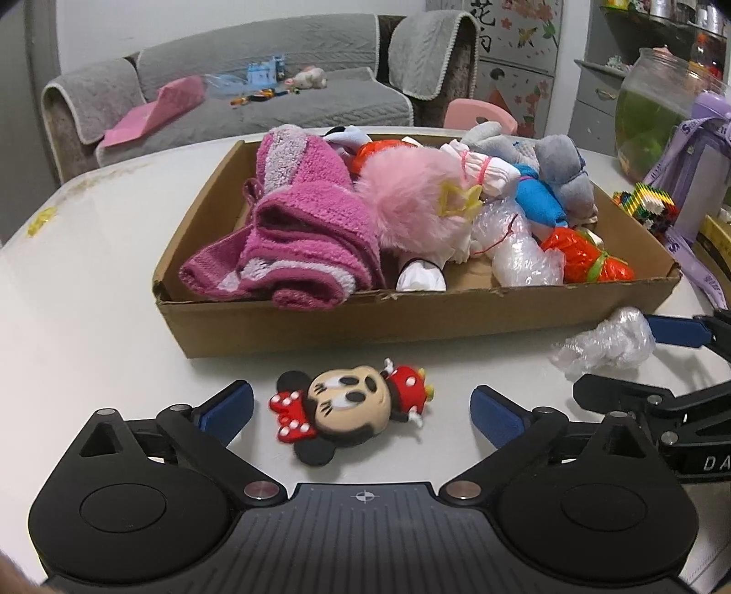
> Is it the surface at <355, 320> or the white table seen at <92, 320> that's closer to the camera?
The surface at <355, 320> is closer to the camera.
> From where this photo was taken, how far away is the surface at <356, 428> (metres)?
I'd say 0.121 m.
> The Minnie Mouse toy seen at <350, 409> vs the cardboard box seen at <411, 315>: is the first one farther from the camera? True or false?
False
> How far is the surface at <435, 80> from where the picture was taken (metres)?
Depth: 0.904 m.
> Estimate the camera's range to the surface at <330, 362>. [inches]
It's roughly 6.7 in from the lens.
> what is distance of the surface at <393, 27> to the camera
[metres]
Somewhere near 1.168 m.
